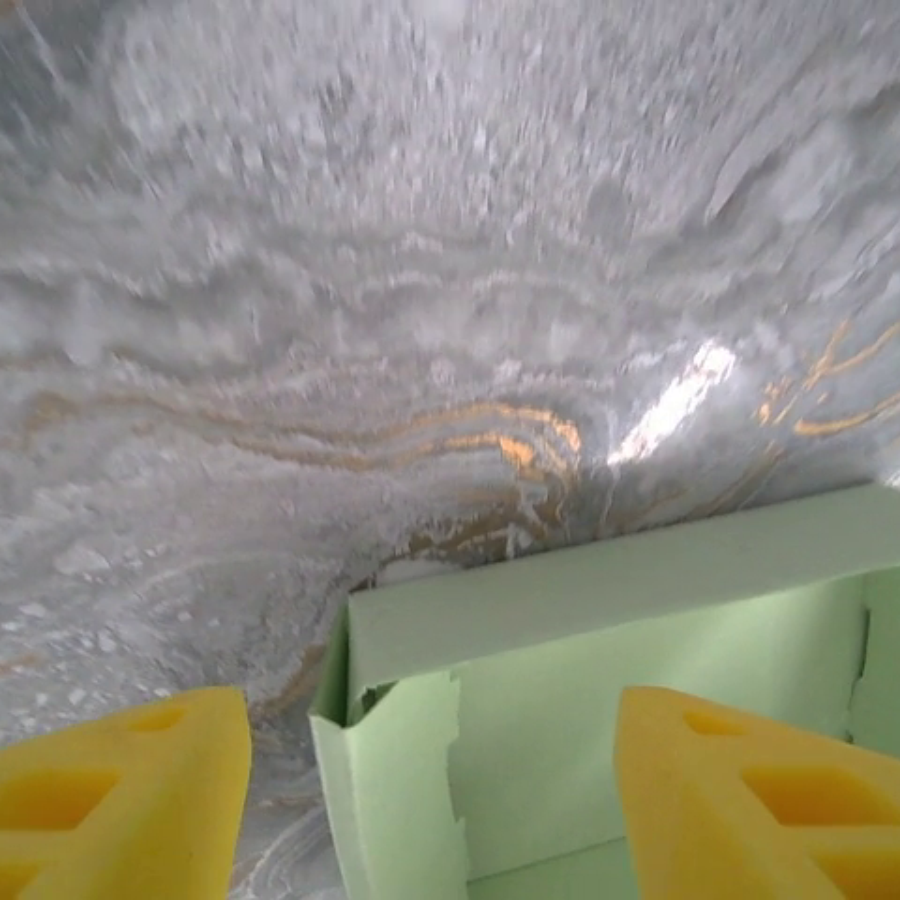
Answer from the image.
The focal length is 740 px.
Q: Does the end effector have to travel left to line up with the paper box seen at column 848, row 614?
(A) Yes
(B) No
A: B
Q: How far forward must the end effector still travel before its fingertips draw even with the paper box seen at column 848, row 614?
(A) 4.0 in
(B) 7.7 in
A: A
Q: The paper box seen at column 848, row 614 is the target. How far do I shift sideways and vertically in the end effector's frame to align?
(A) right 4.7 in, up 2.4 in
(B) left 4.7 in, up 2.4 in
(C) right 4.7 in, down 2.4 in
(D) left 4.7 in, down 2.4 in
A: C
